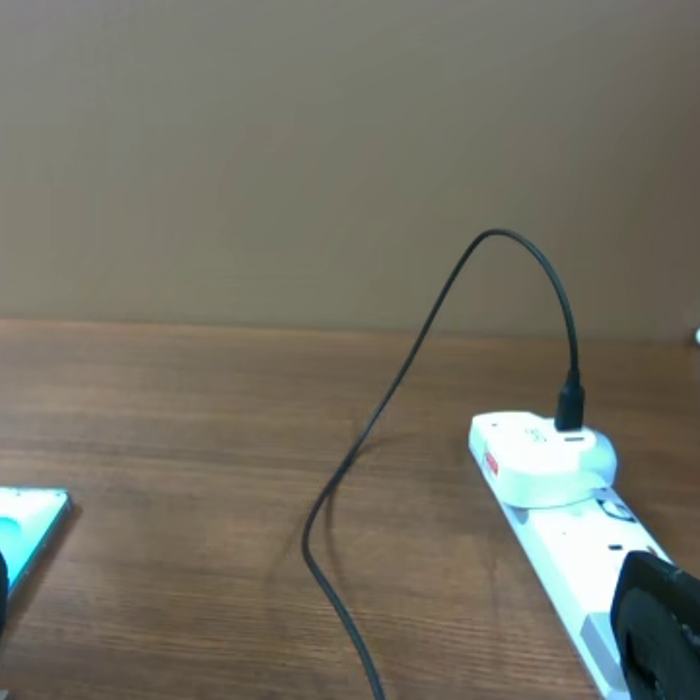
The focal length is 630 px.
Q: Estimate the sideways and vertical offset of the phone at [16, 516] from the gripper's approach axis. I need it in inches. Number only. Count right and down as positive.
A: [-6.9, 6.9]
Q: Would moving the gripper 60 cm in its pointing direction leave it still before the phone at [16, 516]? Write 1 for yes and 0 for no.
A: 0
